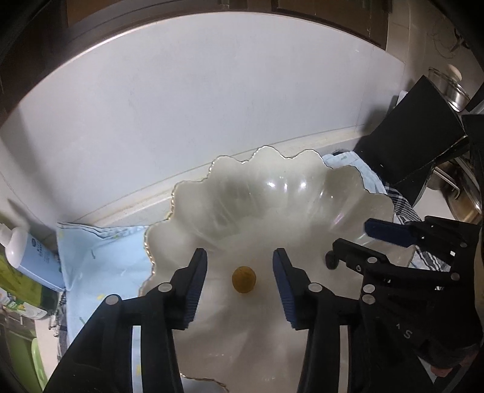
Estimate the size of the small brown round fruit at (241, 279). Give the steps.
True size ≈ 2.5 cm
Edge pixels: (231, 279), (256, 279)
Size in the image = 256 - 231 = 25 px
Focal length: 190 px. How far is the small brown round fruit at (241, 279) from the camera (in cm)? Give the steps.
Distance from the camera = focal length * true size / size in the image = 190 * 2.5 / 25 = 19.0 cm
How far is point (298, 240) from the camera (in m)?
0.22
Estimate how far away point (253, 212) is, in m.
0.24
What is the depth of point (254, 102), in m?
0.20
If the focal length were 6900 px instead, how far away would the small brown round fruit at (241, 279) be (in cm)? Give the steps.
Distance from the camera = focal length * true size / size in the image = 6900 * 2.5 / 25 = 690.0 cm
